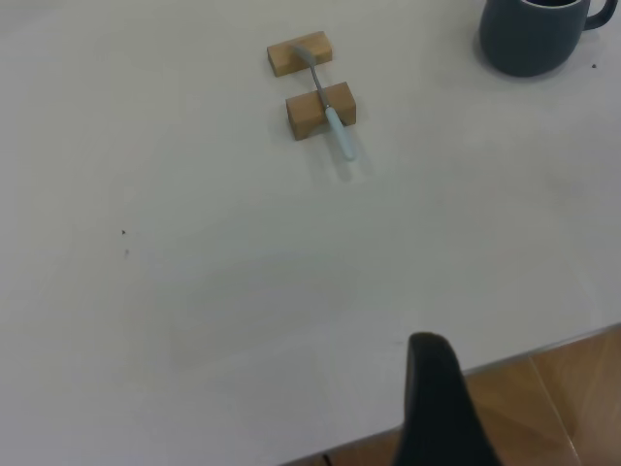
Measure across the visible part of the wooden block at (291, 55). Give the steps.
Physical size ≈ 6.1 cm
Edge pixels: (269, 63), (330, 44)
Apparent size = sqrt((330 - 269)^2 + (63 - 44)^2) = 64 px
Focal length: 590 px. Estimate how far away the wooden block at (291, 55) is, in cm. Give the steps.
Depth = focal length * physical size / apparent size = 590 * 6.1 / 64 = 56.2 cm
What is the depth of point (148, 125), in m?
0.571
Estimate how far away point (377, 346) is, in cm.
46.3
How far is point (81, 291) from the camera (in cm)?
50.1
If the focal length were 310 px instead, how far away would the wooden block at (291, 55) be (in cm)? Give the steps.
Depth = focal length * physical size / apparent size = 310 * 6.1 / 64 = 29.5 cm
